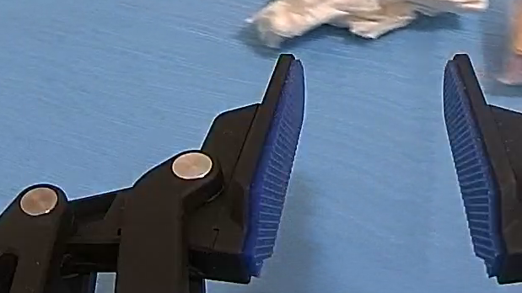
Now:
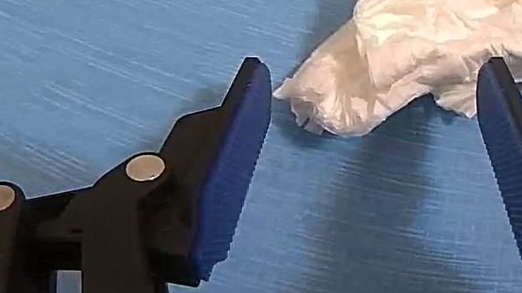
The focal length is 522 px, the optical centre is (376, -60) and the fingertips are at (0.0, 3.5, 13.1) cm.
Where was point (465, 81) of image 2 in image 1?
[366, 10]
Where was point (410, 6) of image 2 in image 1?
out of view
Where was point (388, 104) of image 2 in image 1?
[315, 16]
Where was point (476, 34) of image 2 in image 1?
out of view
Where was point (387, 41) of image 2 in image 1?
out of view
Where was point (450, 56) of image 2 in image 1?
out of view
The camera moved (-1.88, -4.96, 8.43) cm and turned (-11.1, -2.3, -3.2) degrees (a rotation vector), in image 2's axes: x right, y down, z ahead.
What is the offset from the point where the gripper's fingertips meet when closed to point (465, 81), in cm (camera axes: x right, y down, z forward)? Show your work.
In image 1: (366, 10)
Lens distortion: small
With the camera's turn undone = (366, 10) rotated by (11.1, 2.3, 3.2) degrees = (386, -92)
Parallax in y = -92 - 81 = -173 px
Pixels from centre = -92 - (-60) = -32 px
Depth = (focal length * move down - pixels from centre * move ahead) / parallax = (522 * (-4.96) - (-32) * 8.43) / (-173) = (-2589.12 - (-269.76)) / (-173) = -2319.36 / (-173) = 13.4 cm
Right of the camera ~ 2.4 cm
Down from the camera ~ 3.8 cm
Offset = (right, down, depth) - fingertips = (2.4, 3.8, 13.4) - (0.0, 3.5, 13.1) = (2.4, 0.3, 0.3) cm
If I closed now, would that point be between the fingertips? maybe
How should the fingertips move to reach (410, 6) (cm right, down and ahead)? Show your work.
In image 1: out of view, so can't triangulate
Depth ~ 13.5 cm
Right of the camera = (x - centre x) * depth / focal length = (410 - 376) * 13.5 / 522 = 0.9 cm
Down from the camera = (y - centre y) * depth / focal length = (6 - (-60)) * 13.5 / 522 = 1.7 cm
Offset = (right, down, depth) - fingertips = (0.9, 1.7, 13.5) - (0.0, 3.5, 13.1) = (0.9, -1.8, 0.4) cm
If I closed now, would that point be between the fingertips? maybe
